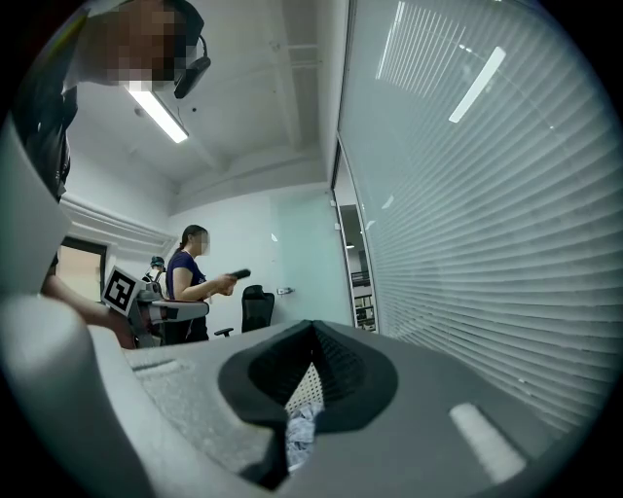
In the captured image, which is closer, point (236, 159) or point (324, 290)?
point (324, 290)

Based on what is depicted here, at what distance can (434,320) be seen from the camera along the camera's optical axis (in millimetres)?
395

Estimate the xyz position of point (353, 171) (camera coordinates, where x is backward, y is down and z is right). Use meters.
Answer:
(-1.028, -0.587, 0.313)

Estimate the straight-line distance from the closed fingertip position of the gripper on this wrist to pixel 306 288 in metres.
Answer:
1.897

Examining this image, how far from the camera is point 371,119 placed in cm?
59.9

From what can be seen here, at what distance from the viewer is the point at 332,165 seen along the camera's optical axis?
1.700m

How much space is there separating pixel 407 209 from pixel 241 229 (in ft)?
7.324

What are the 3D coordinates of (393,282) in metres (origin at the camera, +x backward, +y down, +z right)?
(-0.689, 0.177, 0.415)

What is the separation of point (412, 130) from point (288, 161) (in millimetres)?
2583

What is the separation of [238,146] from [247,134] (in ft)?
1.114

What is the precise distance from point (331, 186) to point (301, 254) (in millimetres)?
1139

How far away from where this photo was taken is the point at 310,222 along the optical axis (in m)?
2.101

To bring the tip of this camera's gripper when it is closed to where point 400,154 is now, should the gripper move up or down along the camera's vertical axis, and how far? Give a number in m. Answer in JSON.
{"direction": "up", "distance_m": 0.428}

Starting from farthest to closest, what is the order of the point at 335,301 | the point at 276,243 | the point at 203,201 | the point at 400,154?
the point at 203,201 > the point at 276,243 > the point at 335,301 > the point at 400,154

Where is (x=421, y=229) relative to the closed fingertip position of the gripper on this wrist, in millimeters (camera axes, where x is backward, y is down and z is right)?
(-346, -121, 392)

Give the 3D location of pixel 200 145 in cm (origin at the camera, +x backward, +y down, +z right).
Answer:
(-175.6, -169.1, -185.2)

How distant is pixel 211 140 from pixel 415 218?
3262 millimetres

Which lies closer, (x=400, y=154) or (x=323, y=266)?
(x=400, y=154)

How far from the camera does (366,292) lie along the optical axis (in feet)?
7.256

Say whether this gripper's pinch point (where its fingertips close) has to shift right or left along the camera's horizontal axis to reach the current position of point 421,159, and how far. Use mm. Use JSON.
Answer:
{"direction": "right", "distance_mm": 366}

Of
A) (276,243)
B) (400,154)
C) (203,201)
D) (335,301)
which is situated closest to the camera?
(400,154)

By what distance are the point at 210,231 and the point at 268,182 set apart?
1.320 meters

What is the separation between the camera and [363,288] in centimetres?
221.7

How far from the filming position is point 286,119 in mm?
1915

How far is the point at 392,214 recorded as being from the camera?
63.0 cm

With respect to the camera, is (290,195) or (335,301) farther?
(290,195)

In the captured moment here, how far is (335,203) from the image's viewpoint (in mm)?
2128
